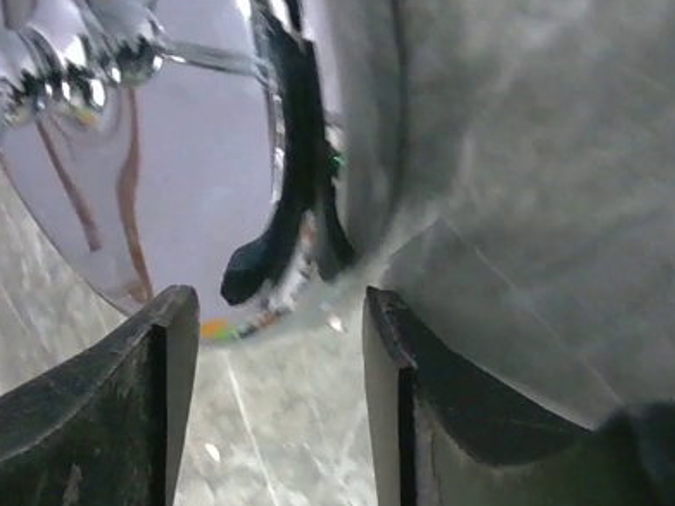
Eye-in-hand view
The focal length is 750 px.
The camera is separated from the point at (31, 239) by 27.6 centimetres.
The depth of the point at (406, 21) is 11.8 centimetres.
Comparing the point at (656, 163) with the point at (503, 320), the object at greater depth is the point at (503, 320).
The distance from the point at (214, 439) to the point at (31, 239) is 10.6 centimetres.
Looking through the camera, the point at (660, 144) is about 9.9 centimetres away.
Looking through the camera, the point at (214, 439) is about 23.7 centimetres away.
The point at (456, 499) appears at a camera distance of 6.3 centimetres.
